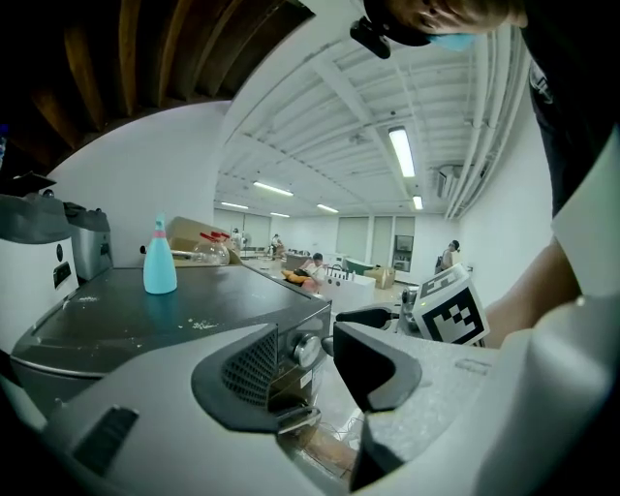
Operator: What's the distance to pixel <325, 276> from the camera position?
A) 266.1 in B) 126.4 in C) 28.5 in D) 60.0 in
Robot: B) 126.4 in
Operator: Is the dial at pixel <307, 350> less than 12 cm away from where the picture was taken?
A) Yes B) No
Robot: B) No
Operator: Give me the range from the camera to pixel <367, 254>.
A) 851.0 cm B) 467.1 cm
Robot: B) 467.1 cm
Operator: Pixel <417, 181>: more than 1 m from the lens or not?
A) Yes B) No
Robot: A) Yes
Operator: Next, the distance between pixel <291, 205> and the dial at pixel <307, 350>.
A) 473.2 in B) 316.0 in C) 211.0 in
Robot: C) 211.0 in
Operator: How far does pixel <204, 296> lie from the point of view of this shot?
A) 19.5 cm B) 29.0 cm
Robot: B) 29.0 cm
